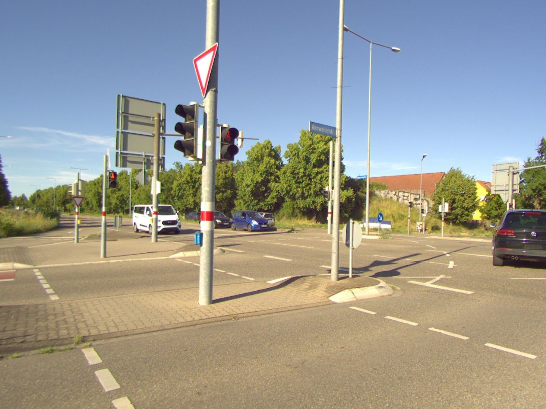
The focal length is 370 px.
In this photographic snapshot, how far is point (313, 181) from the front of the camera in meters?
45.0

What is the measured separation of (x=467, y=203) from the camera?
4276cm

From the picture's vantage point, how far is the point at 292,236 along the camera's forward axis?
2042cm

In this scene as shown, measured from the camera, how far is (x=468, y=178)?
43947mm

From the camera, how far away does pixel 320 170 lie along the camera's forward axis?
1776 inches

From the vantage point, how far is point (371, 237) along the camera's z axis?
777 inches

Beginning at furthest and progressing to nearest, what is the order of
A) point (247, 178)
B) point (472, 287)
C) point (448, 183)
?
point (247, 178), point (448, 183), point (472, 287)

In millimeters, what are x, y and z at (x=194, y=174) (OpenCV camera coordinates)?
(-15794, -5743, 73710)

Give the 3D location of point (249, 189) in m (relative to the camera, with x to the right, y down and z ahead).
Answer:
(-3.47, -2.05, 53.13)

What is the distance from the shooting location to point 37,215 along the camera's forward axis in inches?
1166

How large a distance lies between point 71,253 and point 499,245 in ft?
44.4

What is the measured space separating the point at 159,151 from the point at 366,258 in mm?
11916

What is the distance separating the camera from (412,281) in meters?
8.18

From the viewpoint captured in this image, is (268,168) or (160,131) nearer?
(160,131)

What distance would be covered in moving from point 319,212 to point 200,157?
45.7 metres

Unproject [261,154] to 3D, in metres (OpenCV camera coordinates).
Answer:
(-1.72, -7.33, 55.66)

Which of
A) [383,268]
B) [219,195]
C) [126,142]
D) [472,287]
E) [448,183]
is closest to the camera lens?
[472,287]

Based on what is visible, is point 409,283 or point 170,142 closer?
point 170,142

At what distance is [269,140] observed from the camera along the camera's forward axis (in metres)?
56.2

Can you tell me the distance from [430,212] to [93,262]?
44.1m

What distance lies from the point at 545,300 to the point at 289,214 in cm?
4637

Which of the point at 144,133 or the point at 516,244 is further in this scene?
the point at 144,133

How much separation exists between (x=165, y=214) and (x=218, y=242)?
862cm
